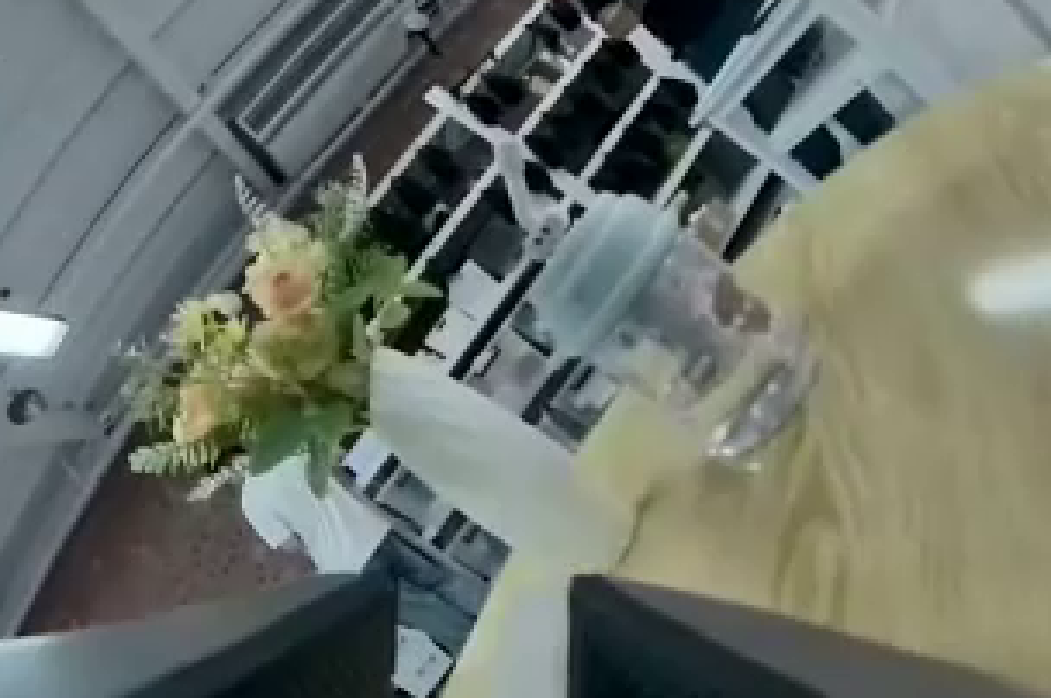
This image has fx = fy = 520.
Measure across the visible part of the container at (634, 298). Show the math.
Physical span: about 7.7 cm
Edges: (635, 389), (723, 265)
Span in the image = sqrt((723 - 635)^2 + (389 - 265)^2) = 152 px
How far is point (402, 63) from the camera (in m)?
3.38
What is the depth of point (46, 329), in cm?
191.0
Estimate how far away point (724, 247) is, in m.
2.71
